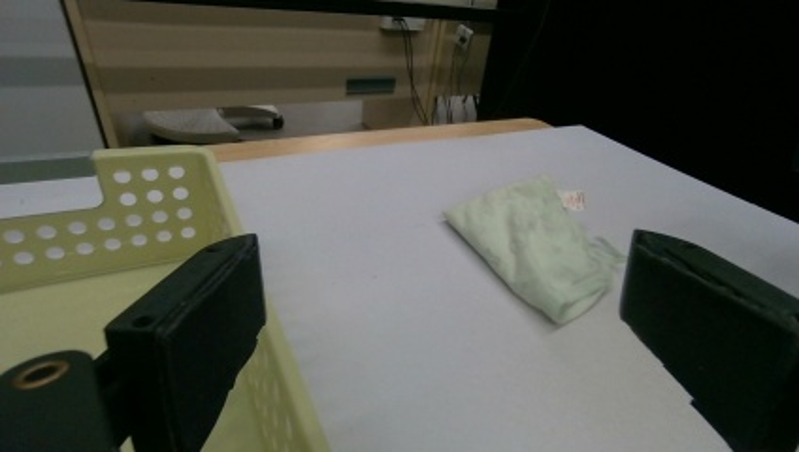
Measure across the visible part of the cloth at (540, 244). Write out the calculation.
Physical size ≈ 12.9 cm
Edge pixels: (492, 193), (596, 303)
Size in pixels = √((596 − 492)² + (303 − 193)²) = 151 px
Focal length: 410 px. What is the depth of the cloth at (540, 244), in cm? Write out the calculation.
Depth = focal length × physical size / size in pixels = 410 × 12.9 / 151 = 35.0 cm
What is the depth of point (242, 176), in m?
0.41
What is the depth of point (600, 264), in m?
0.35
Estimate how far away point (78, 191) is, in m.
0.35
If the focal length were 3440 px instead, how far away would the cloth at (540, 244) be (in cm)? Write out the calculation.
Depth = focal length × physical size / size in pixels = 3440 × 12.9 / 151 = 293.9 cm
